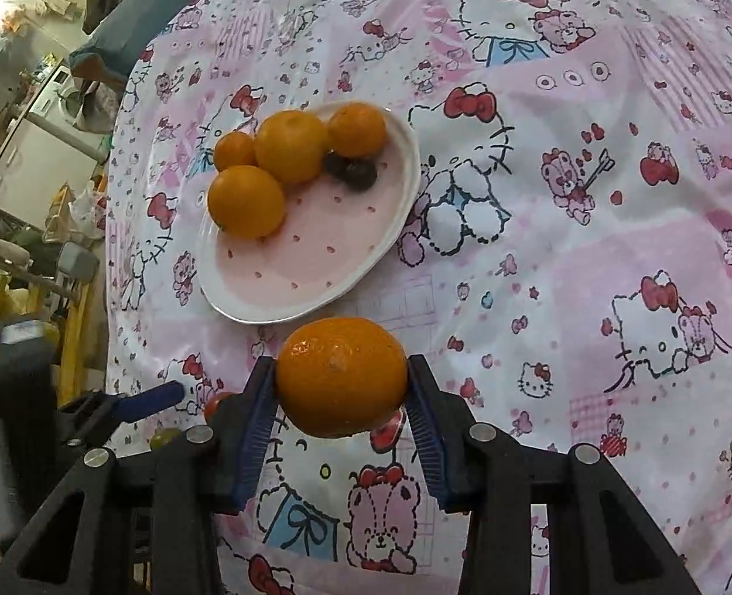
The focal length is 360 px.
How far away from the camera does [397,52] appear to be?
0.916 ft

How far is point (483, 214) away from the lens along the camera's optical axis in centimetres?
20.2

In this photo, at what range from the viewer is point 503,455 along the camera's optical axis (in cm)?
7.1

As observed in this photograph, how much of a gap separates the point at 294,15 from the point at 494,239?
0.41 m

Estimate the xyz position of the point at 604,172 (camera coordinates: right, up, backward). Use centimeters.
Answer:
(14.8, 7.3, -17.7)

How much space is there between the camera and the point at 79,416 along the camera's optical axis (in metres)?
0.17

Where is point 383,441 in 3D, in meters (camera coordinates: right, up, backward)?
(0.010, -0.079, -0.188)

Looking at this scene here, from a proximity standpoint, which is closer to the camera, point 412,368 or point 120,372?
point 412,368

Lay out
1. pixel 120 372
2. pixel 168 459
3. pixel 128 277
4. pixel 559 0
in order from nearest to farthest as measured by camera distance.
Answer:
1. pixel 168 459
2. pixel 559 0
3. pixel 120 372
4. pixel 128 277

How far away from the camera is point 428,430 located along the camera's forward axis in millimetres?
85

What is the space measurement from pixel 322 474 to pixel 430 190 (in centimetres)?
18.6

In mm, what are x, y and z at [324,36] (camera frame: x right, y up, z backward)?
(-41, 286, -320)

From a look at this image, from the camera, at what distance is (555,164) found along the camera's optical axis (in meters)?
0.19

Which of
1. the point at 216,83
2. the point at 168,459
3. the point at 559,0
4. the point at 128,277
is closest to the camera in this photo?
the point at 168,459

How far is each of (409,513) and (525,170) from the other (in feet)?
0.67

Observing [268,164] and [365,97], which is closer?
[268,164]

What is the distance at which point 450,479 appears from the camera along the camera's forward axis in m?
0.07

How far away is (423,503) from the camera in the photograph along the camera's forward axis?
158 millimetres

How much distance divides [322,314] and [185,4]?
2.639 ft

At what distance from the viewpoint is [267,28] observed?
40.6cm

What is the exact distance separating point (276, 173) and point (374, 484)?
0.743 ft

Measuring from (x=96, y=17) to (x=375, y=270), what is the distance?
1035mm

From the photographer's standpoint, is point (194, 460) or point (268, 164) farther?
point (268, 164)
